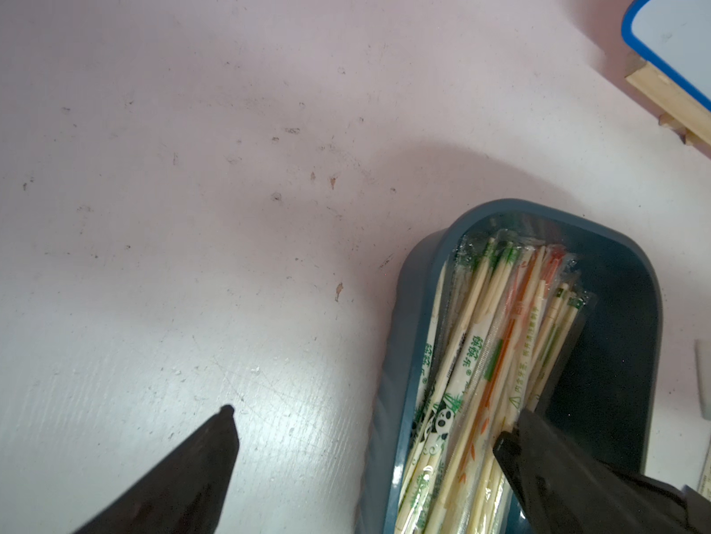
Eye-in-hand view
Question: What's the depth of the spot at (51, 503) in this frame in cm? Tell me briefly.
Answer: Estimated at 15.5 cm.

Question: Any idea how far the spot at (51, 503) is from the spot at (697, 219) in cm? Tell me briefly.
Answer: It's about 52.0 cm.

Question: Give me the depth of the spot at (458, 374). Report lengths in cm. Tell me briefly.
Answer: Looks like 18.8 cm.

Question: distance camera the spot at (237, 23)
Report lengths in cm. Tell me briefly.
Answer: It's 16.7 cm away.

